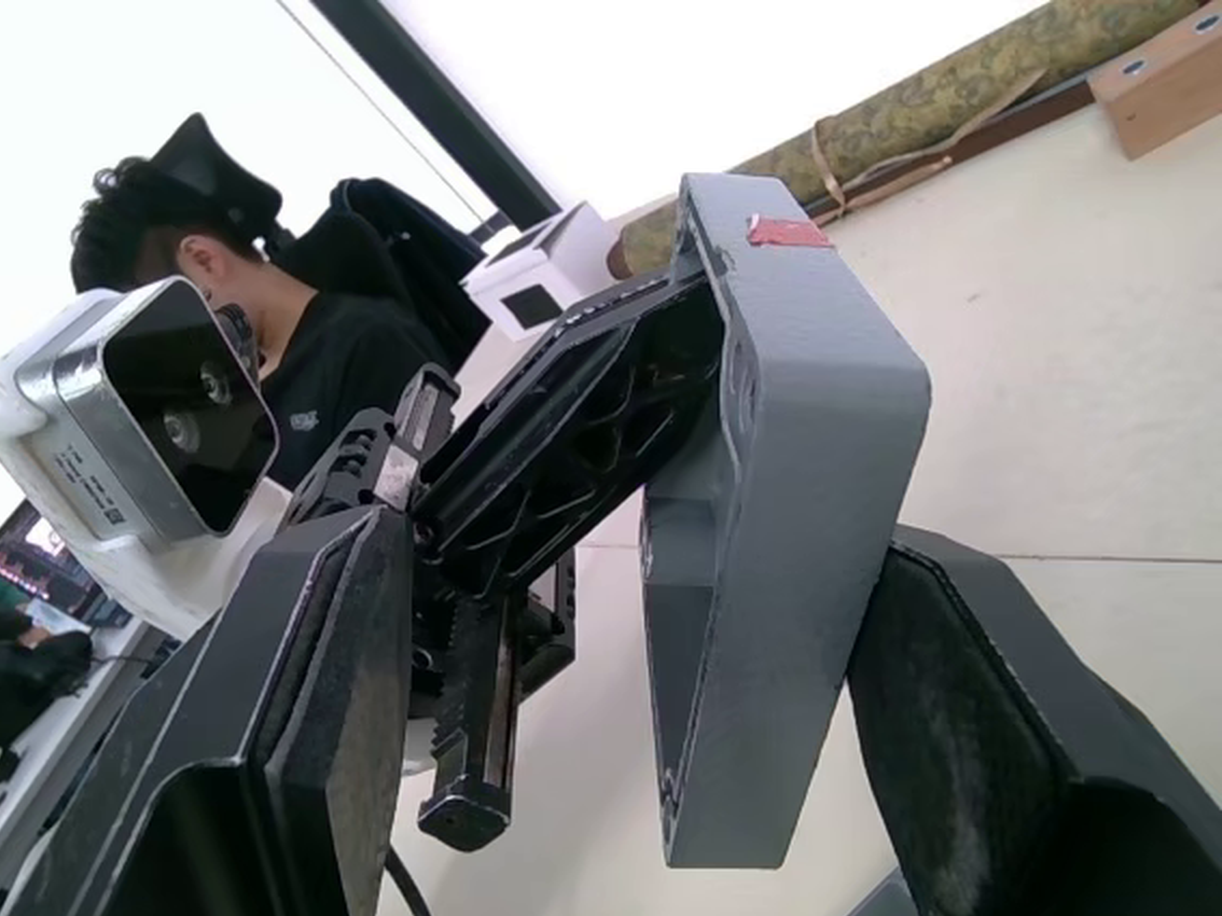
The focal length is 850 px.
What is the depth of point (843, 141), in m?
0.533
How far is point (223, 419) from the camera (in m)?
0.173
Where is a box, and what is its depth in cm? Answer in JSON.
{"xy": [529, 281], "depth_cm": 72.0}
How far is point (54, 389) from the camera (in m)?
0.150
